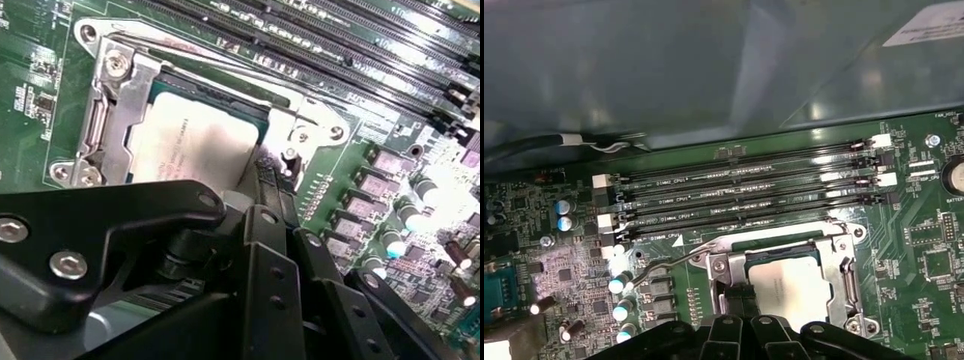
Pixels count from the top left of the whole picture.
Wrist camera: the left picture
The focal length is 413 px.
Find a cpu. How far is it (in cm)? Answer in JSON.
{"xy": [189, 144], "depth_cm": 14.9}
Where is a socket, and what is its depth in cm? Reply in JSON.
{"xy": [108, 110], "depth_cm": 14.6}
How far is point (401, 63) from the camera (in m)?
0.139
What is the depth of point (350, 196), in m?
0.162
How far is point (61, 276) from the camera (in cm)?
6.9
